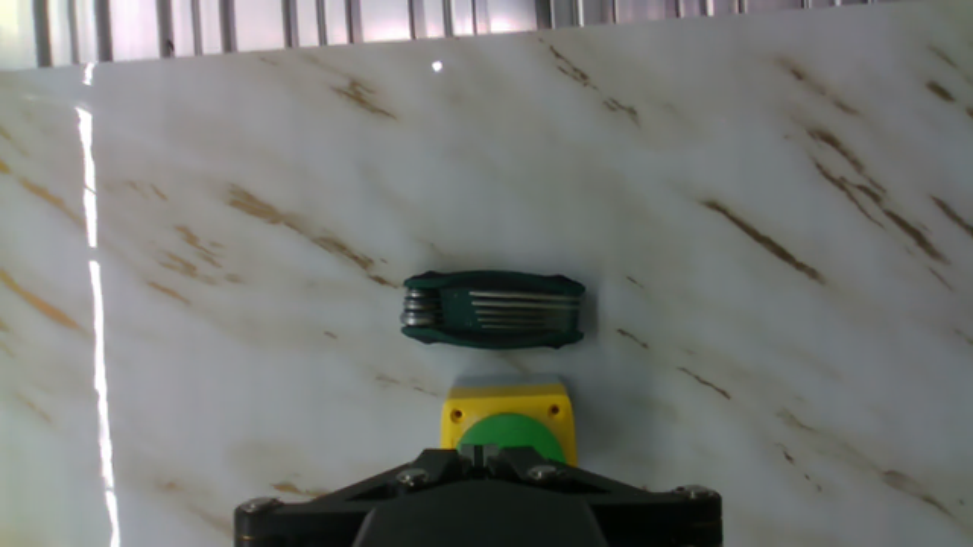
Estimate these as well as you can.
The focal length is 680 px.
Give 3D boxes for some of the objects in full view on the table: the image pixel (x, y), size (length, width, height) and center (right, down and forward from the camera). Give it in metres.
- green folding hex key set: [473, 309], [0.108, 0.047, 0.020], [0.004, 0.022, 0.428] m

